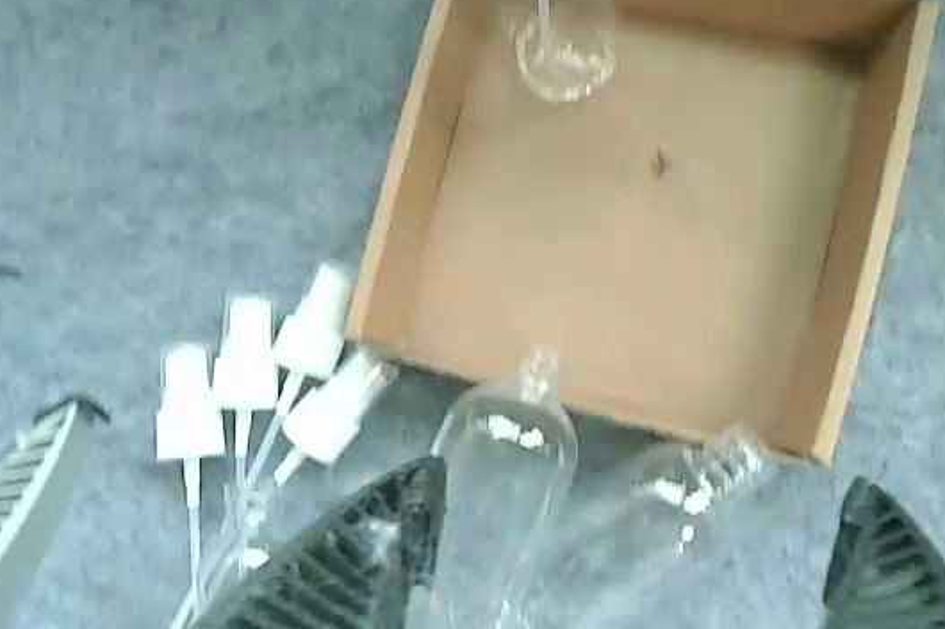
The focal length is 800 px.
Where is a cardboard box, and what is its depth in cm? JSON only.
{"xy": [701, 293], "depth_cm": 27.9}
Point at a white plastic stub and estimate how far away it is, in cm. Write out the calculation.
Position in the image: (309, 346)
Edges: (300, 373), (333, 264)
Size in pixels = sqrt((333 - 300)^2 + (373 - 264)^2) = 114 px
Physical size: about 4.1 cm
Distance from the camera = focal length * physical size / size in pixels = 800 * 4.1 / 114 = 28.8 cm
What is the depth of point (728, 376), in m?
0.275
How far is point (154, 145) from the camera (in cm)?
31.4
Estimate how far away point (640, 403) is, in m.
0.277
